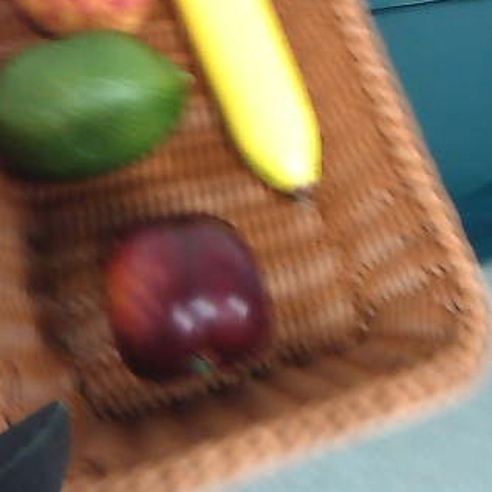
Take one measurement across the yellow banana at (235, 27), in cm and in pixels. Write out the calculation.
Real span ≈ 4.0 cm
Edges: (195, 44), (274, 12)
Span in pixels = √((274 − 195)² + (44 − 12)²) = 85 px
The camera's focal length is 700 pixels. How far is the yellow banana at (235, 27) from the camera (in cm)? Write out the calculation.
Depth = focal length × real span / span in pixels = 700 × 4.0 / 85 = 32.9 cm
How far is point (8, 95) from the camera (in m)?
0.270
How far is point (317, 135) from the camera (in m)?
0.334
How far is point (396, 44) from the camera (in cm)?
39.4
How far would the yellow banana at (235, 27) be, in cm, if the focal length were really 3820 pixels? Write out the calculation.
Depth = focal length × real span / span in pixels = 3820 × 4.0 / 85 = 179.8 cm
